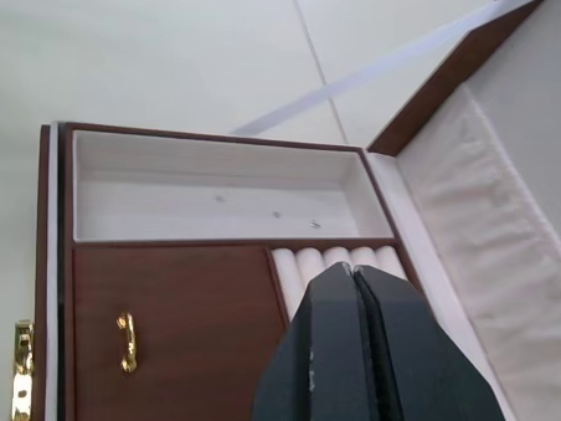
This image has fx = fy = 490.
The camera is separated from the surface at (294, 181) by 0.294 metres.
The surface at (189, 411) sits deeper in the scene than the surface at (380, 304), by 0.084 metres.
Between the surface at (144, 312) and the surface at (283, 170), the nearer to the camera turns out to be the surface at (144, 312).
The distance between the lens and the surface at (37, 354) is 0.157 metres.
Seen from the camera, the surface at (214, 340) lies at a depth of 0.177 metres.
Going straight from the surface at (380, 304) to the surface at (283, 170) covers 0.216 metres.
